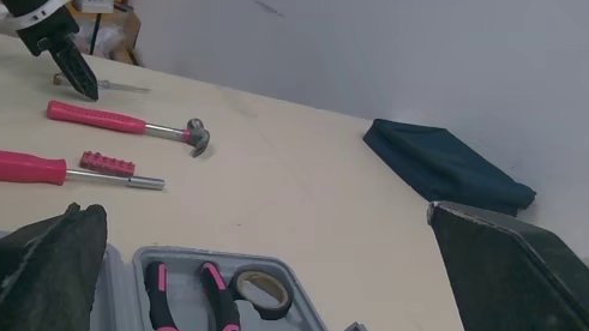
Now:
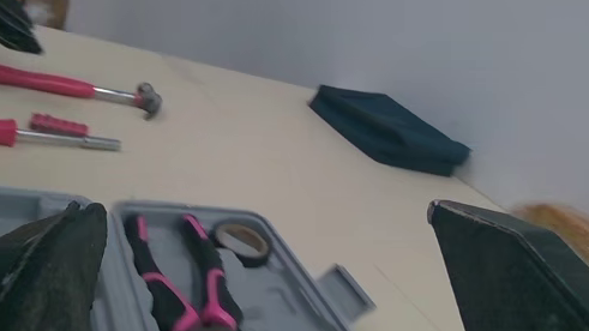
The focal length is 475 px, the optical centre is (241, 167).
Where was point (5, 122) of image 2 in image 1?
[56, 162]
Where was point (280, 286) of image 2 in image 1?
out of view
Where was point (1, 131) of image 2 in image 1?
[52, 171]
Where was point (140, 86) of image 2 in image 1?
[191, 122]
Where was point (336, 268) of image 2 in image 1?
[356, 326]
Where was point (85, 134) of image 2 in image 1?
[131, 173]
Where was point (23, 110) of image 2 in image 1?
[76, 148]
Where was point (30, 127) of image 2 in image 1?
[80, 166]
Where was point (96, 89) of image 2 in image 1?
[148, 125]
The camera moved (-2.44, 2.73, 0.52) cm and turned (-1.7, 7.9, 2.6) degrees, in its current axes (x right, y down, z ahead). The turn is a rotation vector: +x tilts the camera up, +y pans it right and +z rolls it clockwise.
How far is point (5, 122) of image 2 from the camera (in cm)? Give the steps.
Match in image 1: (56, 162)
Lens distortion: small
Without the rotation = (56, 162) rotated by (1.7, -7.9, -2.6) degrees = (-25, 158)
Parallax in y = 158 - 122 = 36 px
Pixels from centre = 158 - 167 = -9 px
Depth = (focal length * move down - pixels from centre * move ahead) / parallax = (475 * 2.73 - (-9) * 0.52) / 36 = (1296.75 - (-4.68)) / 36 = 1301.43 / 36 = 36.2 cm
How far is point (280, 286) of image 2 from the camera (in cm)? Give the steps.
Match in image 1: out of view, so can't triangulate
Depth ≈ 30.3 cm
